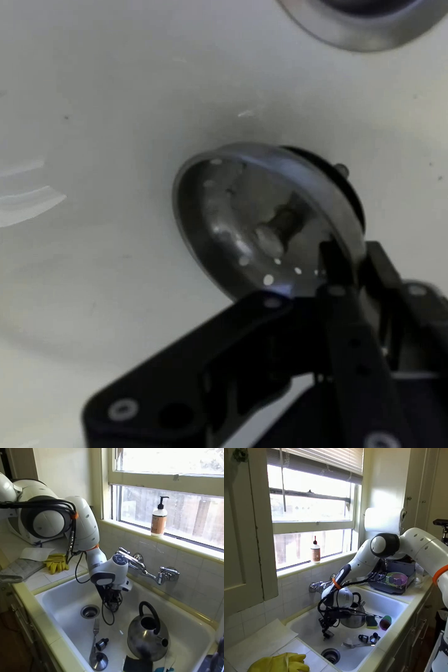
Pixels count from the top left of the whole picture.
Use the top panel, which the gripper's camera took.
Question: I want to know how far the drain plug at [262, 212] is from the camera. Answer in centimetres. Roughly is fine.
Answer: I'd say 17 centimetres.

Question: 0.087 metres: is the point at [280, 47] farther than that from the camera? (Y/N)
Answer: Y.

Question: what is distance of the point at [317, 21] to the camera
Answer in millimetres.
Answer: Roughly 184 millimetres.

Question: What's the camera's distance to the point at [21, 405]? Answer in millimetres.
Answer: Around 216 millimetres.

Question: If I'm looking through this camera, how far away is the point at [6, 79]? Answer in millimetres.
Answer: Estimated at 164 millimetres.

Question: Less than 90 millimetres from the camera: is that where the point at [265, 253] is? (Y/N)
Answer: N.

